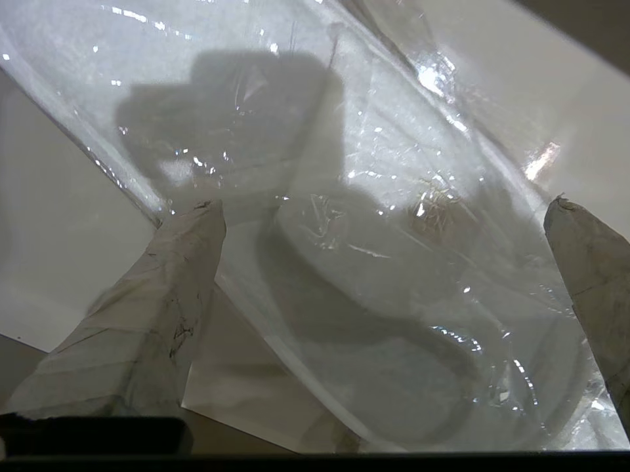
does the camera sit more than 220 millimetres from the point at (623, 35) No.
does the camera sit more than 78 millimetres from the point at (203, 398) Yes.
does the camera sit more than 90 millimetres from the point at (527, 51) Yes.
does the camera sit more than 71 millimetres from the point at (21, 121) Yes.
